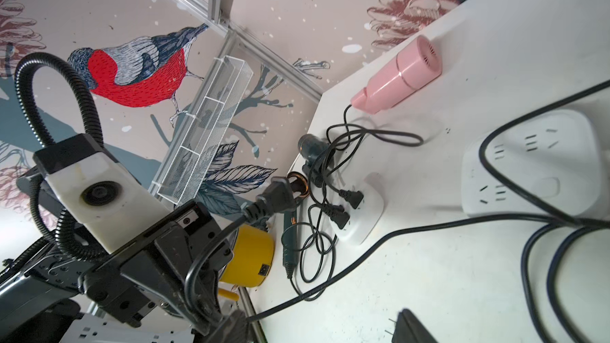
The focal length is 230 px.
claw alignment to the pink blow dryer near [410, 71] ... 14 centimetres right; 8 centimetres up.
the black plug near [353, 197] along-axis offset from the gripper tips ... 27 centimetres.
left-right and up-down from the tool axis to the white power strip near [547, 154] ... 19 centimetres right; 3 centimetres up.
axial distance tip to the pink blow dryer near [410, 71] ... 35 centimetres.
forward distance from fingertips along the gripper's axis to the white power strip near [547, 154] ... 13 centimetres.
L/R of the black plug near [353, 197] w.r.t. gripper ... Right.
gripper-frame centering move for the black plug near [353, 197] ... 5 centimetres right; 9 centimetres down.
